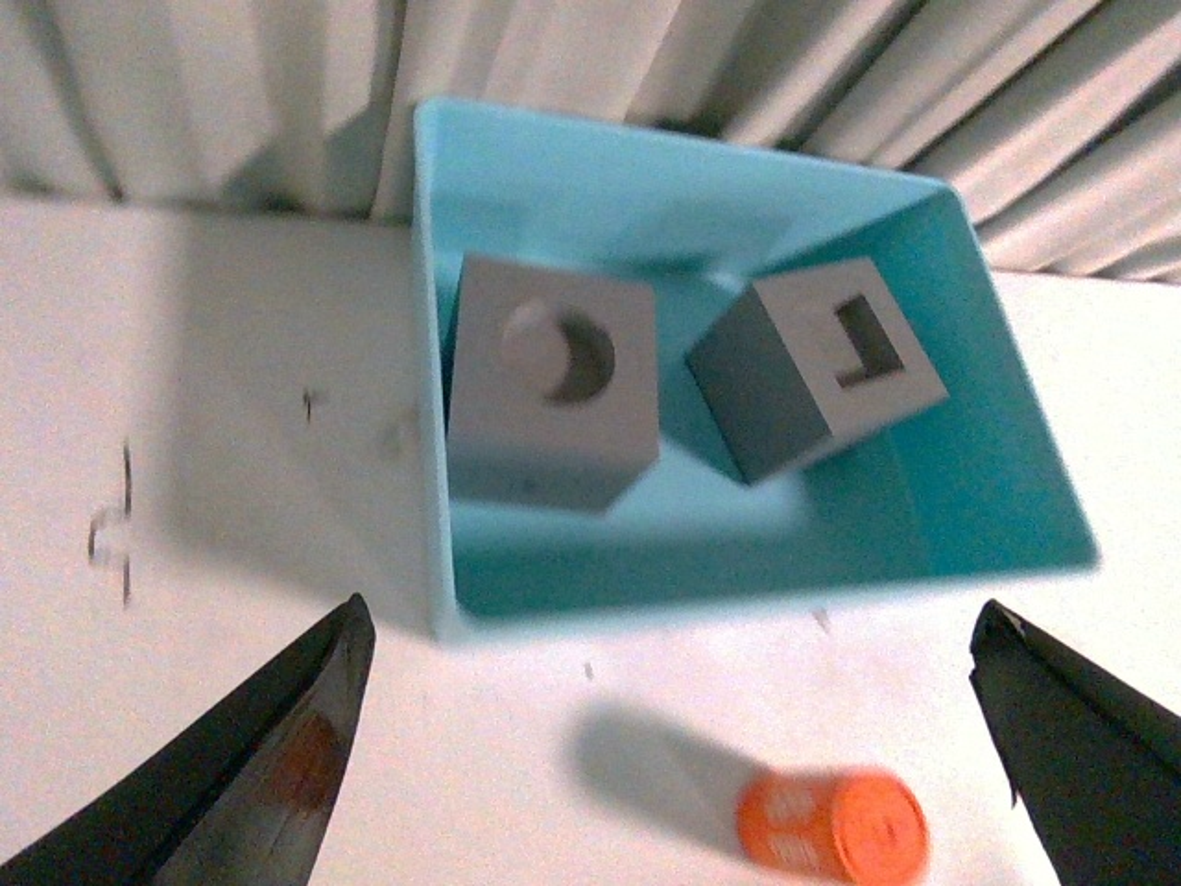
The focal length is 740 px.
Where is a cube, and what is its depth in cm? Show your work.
Position in the image: (814, 360)
Opposite edges: (711, 408), (902, 314)
Size in pixels = sqrt((902 - 711)^2 + (408 - 314)^2) = 213 px
Physical size ≈ 10.6 cm
Depth = focal length * physical size / size in pixels = 740 * 10.6 / 213 = 36.8 cm
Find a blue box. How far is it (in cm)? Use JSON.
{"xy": [925, 515], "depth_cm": 42.3}
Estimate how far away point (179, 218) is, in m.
0.35
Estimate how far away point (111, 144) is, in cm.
32.3
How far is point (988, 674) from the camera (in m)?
0.10
